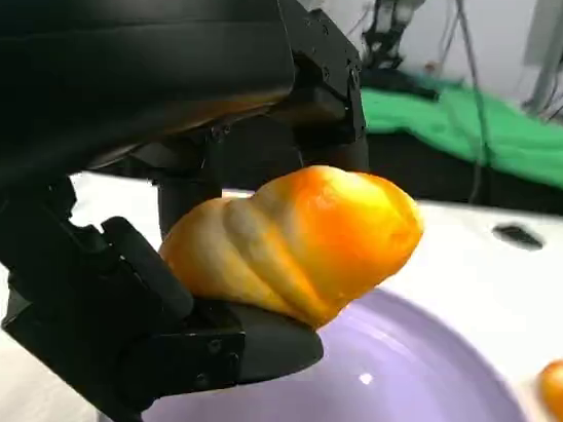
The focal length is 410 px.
Between the point at 457,187 and the point at 350,371, the one that comes first in depth is the point at 350,371.
The distance between the lens and the plate seen at 429,396 is 8.8 inches.
When the point at 364,410 and the point at 473,135 are compared by distance to the camera, the closer is the point at 364,410.
